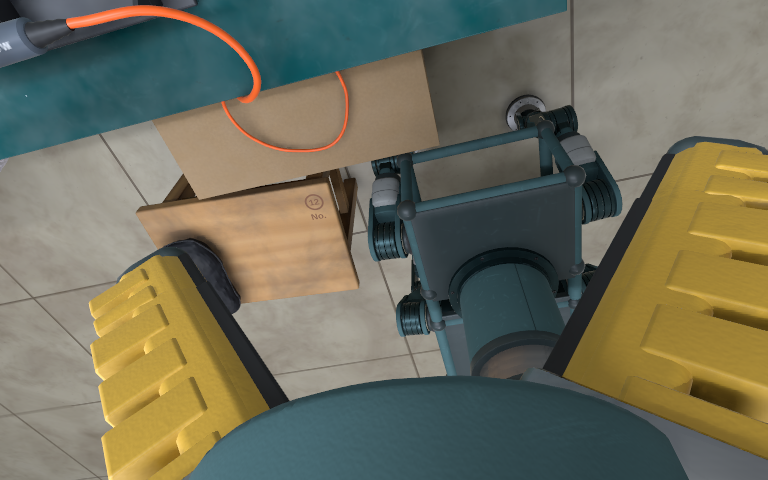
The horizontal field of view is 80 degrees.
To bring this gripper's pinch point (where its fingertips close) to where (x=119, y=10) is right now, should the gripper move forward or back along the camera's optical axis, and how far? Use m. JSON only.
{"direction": "forward", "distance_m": 0.134}

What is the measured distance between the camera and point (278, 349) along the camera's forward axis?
173.7cm

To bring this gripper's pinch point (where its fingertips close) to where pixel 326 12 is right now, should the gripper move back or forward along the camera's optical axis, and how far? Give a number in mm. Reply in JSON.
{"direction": "forward", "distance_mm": 215}

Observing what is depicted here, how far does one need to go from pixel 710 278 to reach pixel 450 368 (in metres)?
0.970

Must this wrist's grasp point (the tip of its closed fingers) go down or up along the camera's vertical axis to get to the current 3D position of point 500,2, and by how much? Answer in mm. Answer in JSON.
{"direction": "up", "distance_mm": 171}

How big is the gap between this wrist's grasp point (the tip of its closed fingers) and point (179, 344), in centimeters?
5.9

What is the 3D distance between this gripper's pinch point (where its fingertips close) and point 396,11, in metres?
0.272

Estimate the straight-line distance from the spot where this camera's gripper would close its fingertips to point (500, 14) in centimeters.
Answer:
28.1

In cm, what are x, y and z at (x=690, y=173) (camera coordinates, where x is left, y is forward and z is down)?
(-5.8, 8.6, -1.3)

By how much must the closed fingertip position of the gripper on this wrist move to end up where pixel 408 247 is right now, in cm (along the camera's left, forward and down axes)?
(-3.8, 74.8, 1.3)

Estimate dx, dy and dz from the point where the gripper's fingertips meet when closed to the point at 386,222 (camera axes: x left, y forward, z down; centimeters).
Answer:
(0.3, 77.7, -3.6)

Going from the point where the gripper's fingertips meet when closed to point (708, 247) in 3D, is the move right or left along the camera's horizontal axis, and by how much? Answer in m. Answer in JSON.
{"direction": "right", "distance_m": 0.042}

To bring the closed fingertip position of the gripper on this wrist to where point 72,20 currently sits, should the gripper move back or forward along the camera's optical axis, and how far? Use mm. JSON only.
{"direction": "forward", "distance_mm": 133}

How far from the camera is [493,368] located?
0.659 meters

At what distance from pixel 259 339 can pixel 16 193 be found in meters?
0.868

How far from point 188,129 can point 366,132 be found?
28.9cm

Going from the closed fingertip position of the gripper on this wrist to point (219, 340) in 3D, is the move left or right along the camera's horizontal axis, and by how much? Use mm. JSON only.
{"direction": "left", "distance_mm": 39}

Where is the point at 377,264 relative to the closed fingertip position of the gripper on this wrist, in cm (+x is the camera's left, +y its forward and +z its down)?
(2.9, 135.2, 7.7)

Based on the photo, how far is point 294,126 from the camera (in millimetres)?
739

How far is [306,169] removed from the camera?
787 mm
